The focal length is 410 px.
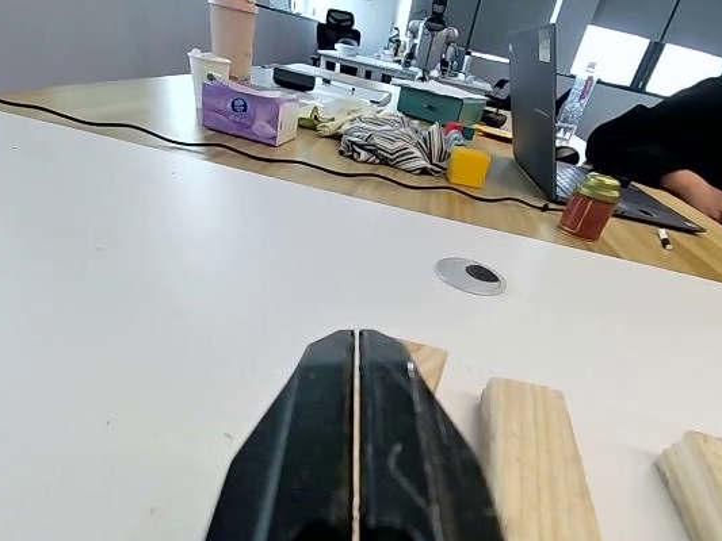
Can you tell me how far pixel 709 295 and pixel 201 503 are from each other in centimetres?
44.9

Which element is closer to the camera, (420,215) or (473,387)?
(473,387)

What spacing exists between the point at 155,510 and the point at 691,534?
0.206m

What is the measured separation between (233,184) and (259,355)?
0.776 ft

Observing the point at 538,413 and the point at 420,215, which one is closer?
the point at 538,413

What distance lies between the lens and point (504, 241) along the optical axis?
0.401 metres

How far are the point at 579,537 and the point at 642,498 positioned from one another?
0.217ft

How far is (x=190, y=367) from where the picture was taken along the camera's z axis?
188mm

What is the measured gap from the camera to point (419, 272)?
0.316 m

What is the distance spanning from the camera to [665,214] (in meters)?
0.646

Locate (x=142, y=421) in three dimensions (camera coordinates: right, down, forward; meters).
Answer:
(-0.088, 0.061, 0.159)

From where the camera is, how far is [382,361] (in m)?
0.077

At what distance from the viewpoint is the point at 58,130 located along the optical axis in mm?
428

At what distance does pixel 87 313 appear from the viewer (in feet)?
0.676

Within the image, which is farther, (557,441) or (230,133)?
(230,133)

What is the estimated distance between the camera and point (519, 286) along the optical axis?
32.6 cm

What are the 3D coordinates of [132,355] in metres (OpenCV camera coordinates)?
(-0.108, 0.040, 0.188)

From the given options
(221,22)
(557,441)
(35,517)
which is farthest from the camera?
(221,22)

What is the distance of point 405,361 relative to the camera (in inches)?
3.05

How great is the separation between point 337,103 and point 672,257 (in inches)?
23.37

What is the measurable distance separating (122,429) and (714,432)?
293mm

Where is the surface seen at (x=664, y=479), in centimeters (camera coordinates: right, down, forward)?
(13.8, 9.6, 18.6)

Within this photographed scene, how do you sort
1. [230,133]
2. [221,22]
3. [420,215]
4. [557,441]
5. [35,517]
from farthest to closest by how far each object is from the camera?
[221,22]
[230,133]
[420,215]
[557,441]
[35,517]
